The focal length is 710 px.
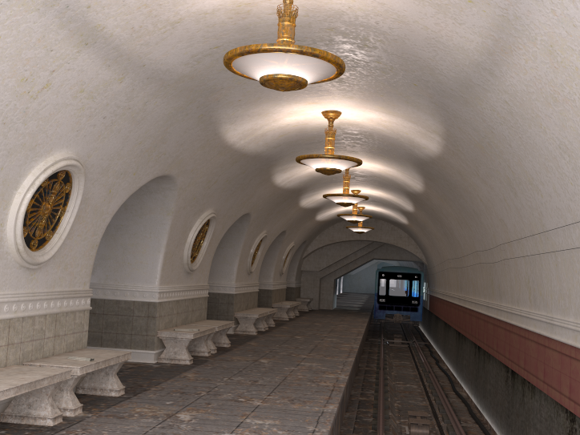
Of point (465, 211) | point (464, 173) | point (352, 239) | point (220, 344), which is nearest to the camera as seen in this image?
point (464, 173)

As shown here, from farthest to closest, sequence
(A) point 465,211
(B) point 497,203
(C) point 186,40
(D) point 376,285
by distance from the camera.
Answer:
(D) point 376,285
(A) point 465,211
(B) point 497,203
(C) point 186,40

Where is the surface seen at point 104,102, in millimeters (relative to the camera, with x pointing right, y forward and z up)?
(-1841, 7102, 1145)

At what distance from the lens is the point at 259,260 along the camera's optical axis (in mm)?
20366

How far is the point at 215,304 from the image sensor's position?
17478 mm

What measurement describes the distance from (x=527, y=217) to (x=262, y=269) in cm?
1542

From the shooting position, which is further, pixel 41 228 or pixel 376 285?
pixel 376 285

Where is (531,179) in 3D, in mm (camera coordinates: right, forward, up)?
(2607, 7626, 415)

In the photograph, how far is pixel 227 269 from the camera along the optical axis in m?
17.5

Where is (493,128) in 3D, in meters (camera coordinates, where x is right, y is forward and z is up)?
(2.20, 7.65, 0.96)

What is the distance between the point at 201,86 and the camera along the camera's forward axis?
8.22 meters

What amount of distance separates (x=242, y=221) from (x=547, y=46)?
12.2 meters

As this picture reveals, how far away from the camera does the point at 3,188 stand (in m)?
6.46

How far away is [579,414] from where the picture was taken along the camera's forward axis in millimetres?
6937

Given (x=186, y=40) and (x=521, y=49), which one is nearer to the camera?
(x=521, y=49)

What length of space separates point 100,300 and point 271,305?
39.7 feet

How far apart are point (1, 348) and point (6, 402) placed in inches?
22.1

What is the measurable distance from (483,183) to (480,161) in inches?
32.3

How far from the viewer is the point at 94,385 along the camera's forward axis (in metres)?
8.45

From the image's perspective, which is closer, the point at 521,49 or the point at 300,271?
the point at 521,49

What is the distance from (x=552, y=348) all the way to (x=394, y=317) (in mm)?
23695

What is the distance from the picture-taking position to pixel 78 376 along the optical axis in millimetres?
7229

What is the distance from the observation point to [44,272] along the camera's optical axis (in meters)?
7.63
